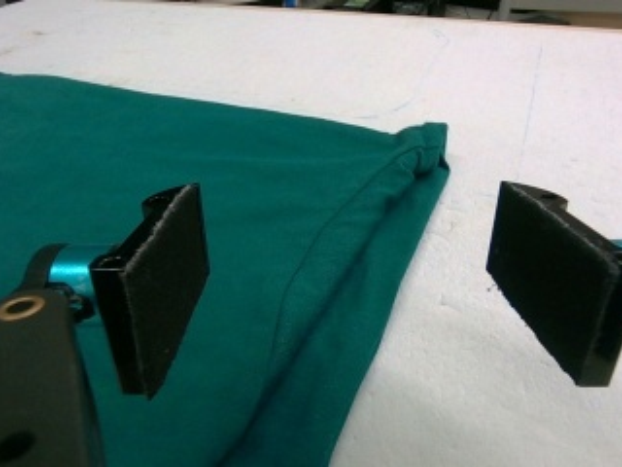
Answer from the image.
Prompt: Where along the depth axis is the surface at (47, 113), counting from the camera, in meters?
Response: Roughly 0.285 meters.

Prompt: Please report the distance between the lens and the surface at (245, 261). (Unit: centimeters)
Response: Roughly 17.3 centimeters from the viewpoint.

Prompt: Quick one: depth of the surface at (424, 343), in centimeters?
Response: 14.4 centimeters from the camera.

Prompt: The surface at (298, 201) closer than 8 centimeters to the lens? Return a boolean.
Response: False

